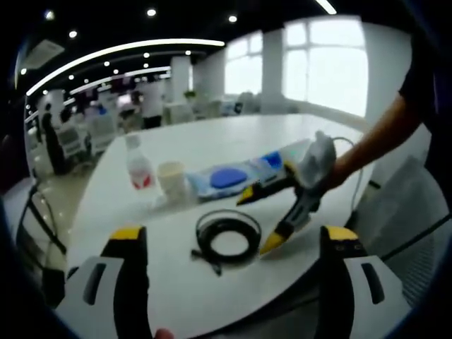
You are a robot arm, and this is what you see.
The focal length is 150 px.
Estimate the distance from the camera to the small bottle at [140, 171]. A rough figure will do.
26 cm.

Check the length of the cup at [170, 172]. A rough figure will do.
10 cm.

